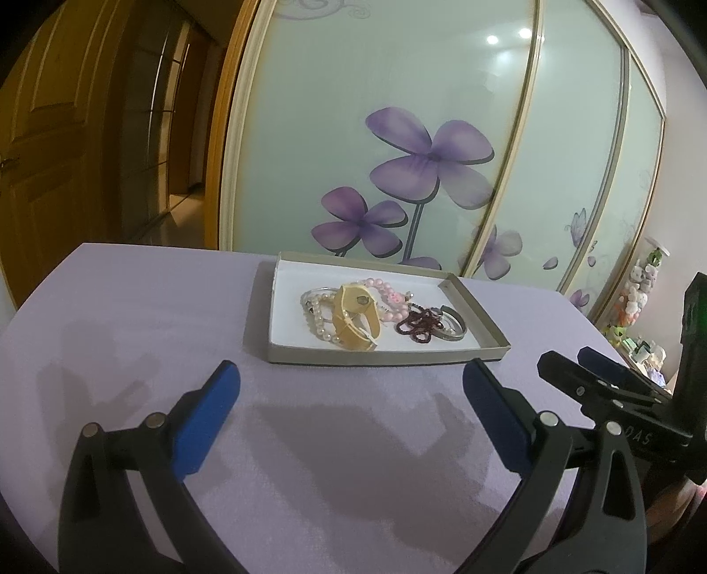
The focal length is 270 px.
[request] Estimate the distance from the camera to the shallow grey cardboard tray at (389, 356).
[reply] 27 cm
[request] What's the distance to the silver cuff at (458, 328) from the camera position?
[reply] 37 cm
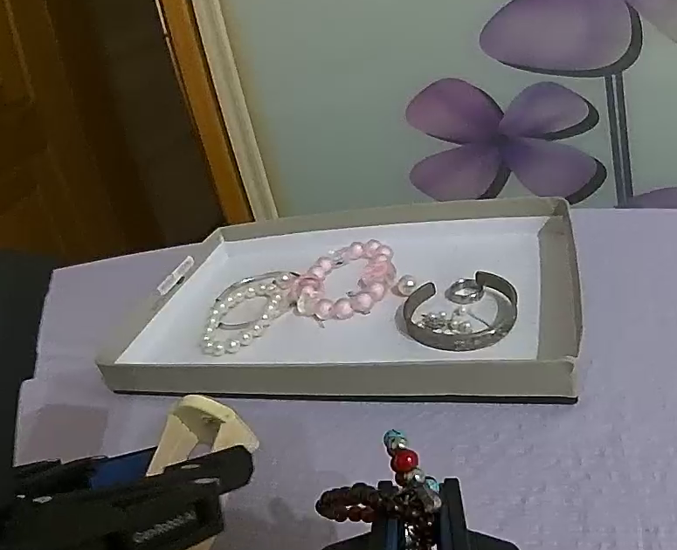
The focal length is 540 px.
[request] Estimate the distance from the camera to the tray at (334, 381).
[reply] 27 cm
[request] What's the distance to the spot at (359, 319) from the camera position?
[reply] 34 cm
